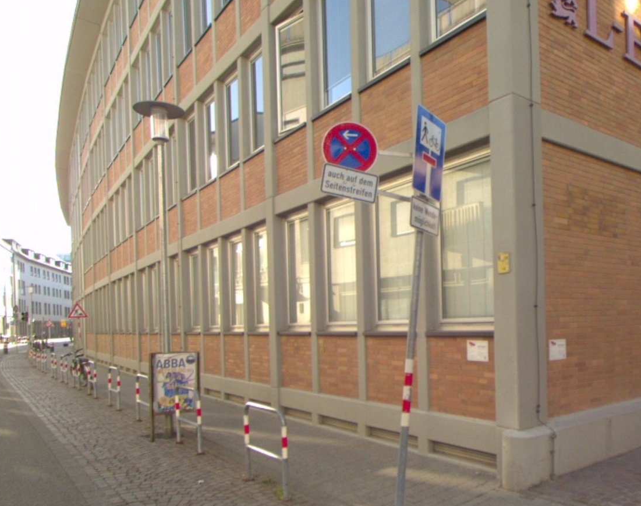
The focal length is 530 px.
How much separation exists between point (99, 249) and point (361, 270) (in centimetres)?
2172

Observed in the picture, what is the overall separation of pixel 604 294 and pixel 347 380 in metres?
3.55

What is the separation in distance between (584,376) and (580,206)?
1871mm

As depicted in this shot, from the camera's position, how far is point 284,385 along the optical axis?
8.80 m

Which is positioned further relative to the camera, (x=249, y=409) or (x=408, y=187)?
(x=249, y=409)

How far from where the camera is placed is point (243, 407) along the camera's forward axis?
34.3 feet

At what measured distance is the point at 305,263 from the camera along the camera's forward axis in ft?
28.3

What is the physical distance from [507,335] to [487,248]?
1.03 m

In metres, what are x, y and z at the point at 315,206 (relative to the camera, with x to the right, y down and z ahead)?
(0.00, -0.32, 3.87)

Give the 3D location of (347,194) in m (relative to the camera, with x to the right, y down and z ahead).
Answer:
(0.23, -0.41, 3.97)

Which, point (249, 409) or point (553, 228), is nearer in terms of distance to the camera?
point (553, 228)

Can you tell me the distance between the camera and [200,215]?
12.6 metres

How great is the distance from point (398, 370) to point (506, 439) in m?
1.84

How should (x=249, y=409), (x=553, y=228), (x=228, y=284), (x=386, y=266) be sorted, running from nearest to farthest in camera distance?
(x=553, y=228), (x=386, y=266), (x=249, y=409), (x=228, y=284)

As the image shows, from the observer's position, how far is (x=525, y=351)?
4711mm

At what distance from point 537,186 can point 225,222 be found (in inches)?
289

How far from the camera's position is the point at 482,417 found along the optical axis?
500 cm

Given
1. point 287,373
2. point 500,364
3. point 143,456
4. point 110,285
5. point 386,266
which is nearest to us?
point 500,364

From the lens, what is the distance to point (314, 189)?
3.68 m

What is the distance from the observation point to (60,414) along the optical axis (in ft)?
38.3

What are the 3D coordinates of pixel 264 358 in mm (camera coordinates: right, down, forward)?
(-906, 1886, 9568)

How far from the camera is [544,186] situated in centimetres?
519

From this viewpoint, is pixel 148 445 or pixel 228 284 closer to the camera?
pixel 148 445
